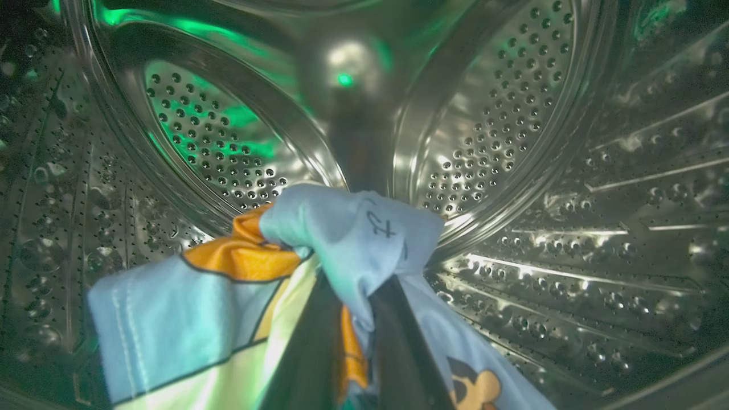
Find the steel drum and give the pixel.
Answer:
(512, 114)

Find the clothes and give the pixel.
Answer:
[352, 233]

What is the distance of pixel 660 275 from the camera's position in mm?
182
